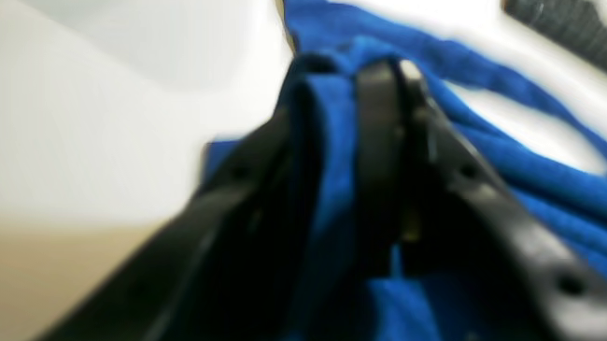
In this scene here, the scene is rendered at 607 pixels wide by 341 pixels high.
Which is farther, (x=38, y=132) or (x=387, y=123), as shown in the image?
(x=38, y=132)

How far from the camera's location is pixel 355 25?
1.537ft

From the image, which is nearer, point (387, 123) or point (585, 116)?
point (387, 123)

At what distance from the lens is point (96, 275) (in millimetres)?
317

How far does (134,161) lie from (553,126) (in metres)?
0.407

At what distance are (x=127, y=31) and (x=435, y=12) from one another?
324 mm

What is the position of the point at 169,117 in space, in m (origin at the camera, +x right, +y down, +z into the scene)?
(-0.095, -0.040, 0.378)

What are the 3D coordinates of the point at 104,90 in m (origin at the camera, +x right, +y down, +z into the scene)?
(-0.139, -0.058, 0.371)

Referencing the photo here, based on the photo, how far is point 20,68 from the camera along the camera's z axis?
0.358 m

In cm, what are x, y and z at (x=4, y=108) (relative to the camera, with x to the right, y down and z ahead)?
(-18.9, -4.1, 34.3)

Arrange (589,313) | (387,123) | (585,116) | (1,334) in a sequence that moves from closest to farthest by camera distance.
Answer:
(589,313)
(387,123)
(1,334)
(585,116)

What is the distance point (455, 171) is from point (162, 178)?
295mm

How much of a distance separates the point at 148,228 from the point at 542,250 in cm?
30.1

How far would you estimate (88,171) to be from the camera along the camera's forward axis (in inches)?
13.50

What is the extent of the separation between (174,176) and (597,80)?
1.757ft

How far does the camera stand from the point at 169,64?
39.8 cm

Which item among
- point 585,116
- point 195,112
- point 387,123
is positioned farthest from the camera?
point 585,116

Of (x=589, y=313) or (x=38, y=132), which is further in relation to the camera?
(x=38, y=132)

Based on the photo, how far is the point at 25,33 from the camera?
371 mm

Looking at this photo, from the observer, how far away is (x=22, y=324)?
0.969 ft

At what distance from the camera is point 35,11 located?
0.381m

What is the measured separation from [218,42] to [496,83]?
279 mm

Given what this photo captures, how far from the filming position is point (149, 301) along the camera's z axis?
0.211 feet
